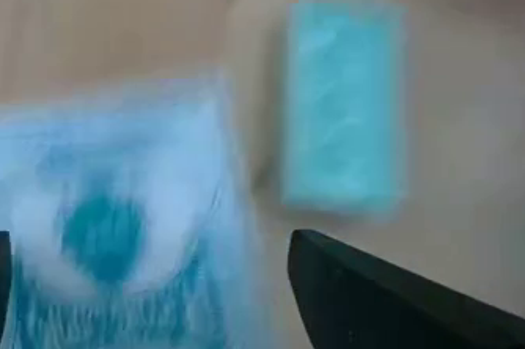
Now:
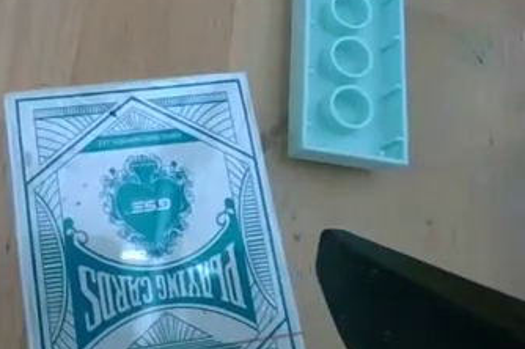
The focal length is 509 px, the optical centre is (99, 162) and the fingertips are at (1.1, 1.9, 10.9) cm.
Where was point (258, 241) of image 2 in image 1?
[229, 272]
